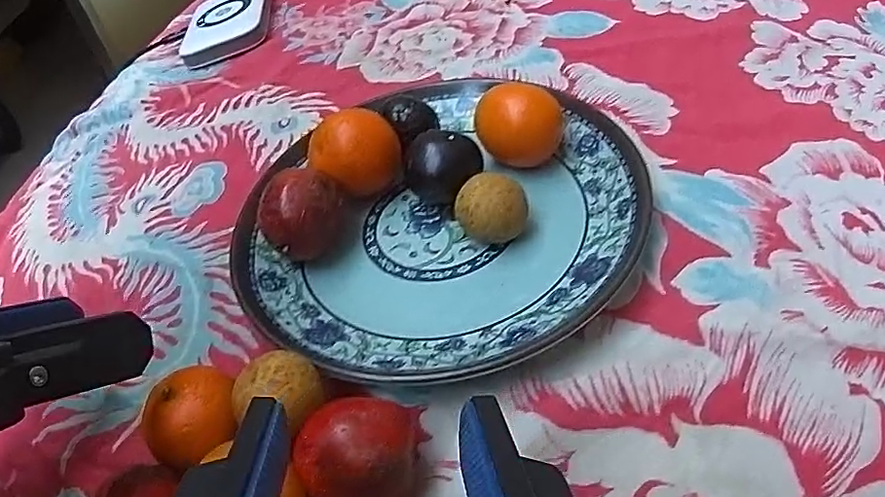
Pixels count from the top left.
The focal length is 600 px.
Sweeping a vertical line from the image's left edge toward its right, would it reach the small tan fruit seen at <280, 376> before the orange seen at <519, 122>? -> Yes
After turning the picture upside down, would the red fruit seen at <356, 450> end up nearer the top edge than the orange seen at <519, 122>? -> Yes
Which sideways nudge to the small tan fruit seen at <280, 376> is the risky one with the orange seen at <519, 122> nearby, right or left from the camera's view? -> Right
